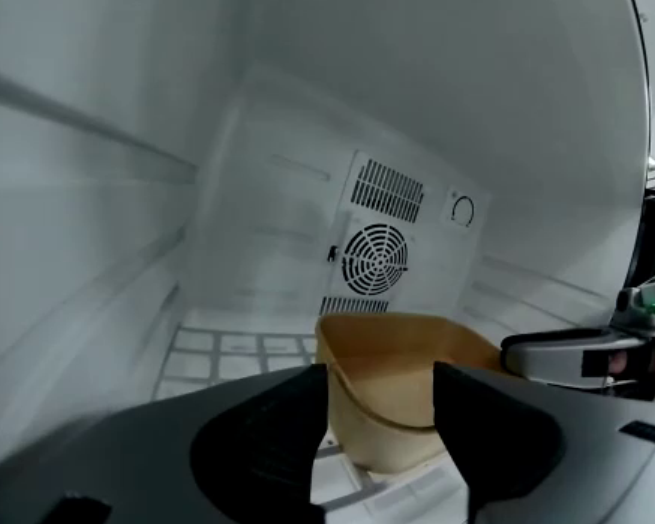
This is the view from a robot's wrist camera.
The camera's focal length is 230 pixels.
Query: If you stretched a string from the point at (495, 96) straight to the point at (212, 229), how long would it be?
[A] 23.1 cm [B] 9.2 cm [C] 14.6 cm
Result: [A]
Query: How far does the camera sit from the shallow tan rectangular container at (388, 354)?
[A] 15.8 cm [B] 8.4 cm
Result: [A]
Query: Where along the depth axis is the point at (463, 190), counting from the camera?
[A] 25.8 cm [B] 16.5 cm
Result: [A]
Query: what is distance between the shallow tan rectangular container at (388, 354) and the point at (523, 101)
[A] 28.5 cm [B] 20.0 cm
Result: [B]
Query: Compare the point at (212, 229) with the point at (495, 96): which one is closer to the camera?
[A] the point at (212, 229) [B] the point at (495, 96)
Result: [B]
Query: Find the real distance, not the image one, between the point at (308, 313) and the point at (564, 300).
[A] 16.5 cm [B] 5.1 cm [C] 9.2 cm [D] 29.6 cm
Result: [D]
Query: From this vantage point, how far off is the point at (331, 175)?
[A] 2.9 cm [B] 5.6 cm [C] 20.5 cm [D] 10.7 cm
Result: [C]
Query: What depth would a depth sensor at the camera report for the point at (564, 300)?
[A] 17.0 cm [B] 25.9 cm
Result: [A]
